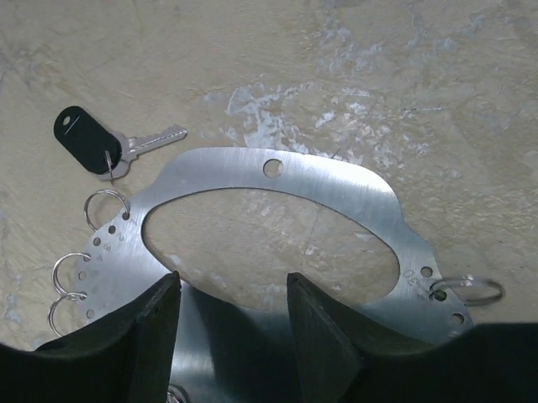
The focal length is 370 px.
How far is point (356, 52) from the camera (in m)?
0.162
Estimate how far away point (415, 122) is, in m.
0.150
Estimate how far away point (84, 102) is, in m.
0.200
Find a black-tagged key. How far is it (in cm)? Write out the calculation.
Pixel: (81, 134)
Endpoints: (72, 154), (101, 126)
Size in pixels = sqrt((101 - 72)**2 + (154 - 126)**2) = 40 px
Actual size ~ 2.2 cm
Depth = focal length * actual size / size in pixels = 370 * 2.2 / 40 = 20.4 cm
